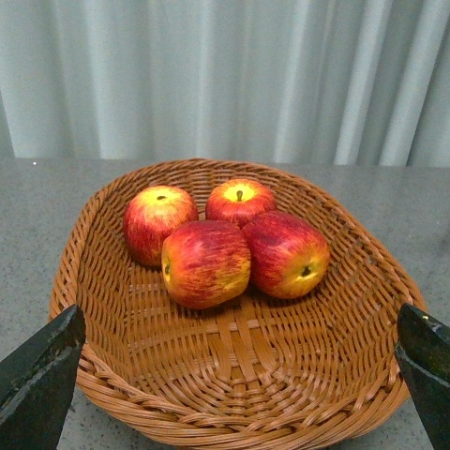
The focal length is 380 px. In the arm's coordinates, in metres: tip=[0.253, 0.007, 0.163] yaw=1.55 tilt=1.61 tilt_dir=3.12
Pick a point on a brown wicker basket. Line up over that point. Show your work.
Brown wicker basket: pixel (256, 370)
Going straight down, the gripper lands: below the picture
Offset right in the picture ≈ 0.033 m
Offset up in the picture ≈ 0.099 m
Picture right, in the arm's axes = (cos(yaw), sin(yaw)) = (cos(1.55), sin(1.55)) = (0.021, 1.000)
Picture up, in the arm's axes = (-sin(yaw), cos(yaw)) = (-1.000, 0.021)
Move = offset right × picture right + offset up × picture up = 0.033 × (0.021, 1.000) + 0.099 × (-1.000, 0.021) = (-0.098, 0.035) m
Goal = tip + move = (0.253, 0.007) + (-0.098, 0.035) = (0.155, 0.042) m
Length of the move = √((-0.098)² + 0.035²) = 0.104 m
Already lined up (within 0.02 m)? 0.104 ≥ 0.02, so no
